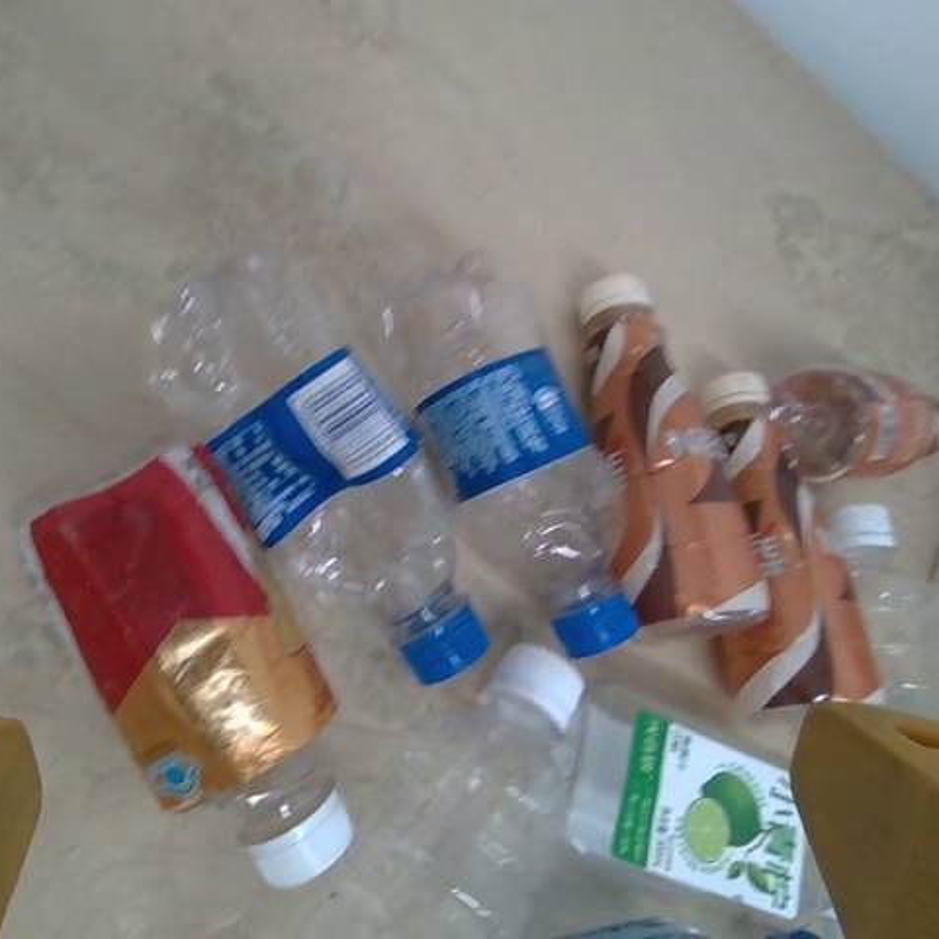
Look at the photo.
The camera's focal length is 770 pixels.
Input: If I tell a helper to swap the lime label at pixel (707, 816) with the blue label at pixel (501, 421), in which direction would they carry the lime label at pixel (707, 816) across the image, right or left?
Output: left
Input: If this photo were printed as a transparency, would the bottle at pixel (685, 566) appear on the left or right when viewed face-up?
Output: right
Input: If the camera pans steadily, which direction, right or left, makes the bottle at pixel (685, 566) drop out of view soonest?
Output: left
Input: Would a robot that believes the lime label at pixel (707, 816) is further right than the blue label at pixel (501, 421) in this view be mistaken?
Output: no
Input: When a scanner sweeps this picture from top to bottom, does it reach the lime label at pixel (707, 816) later than the blue label at pixel (501, 421)?
Output: yes
